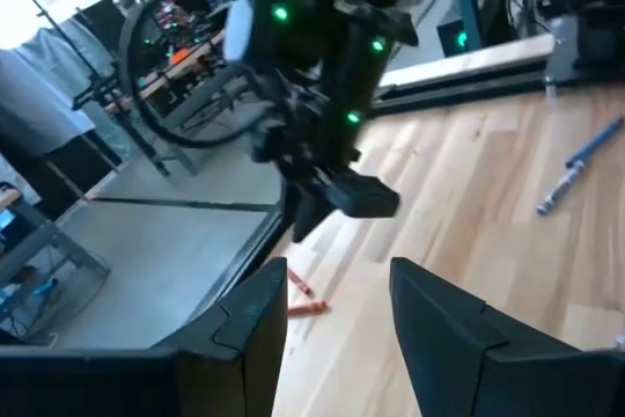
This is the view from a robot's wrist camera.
Operator: remaining end effector advance to the grey-silver crayon at [570, 177], in centimeters? Roughly is fine. Leave out the unit.
Robot: 28
Operator: How far must I translate sideways so my jaws align with the grey-silver crayon at [570, 177], in centimeters? Roughly is fine. Leave out the unit. Count right as positive.
Robot: 26
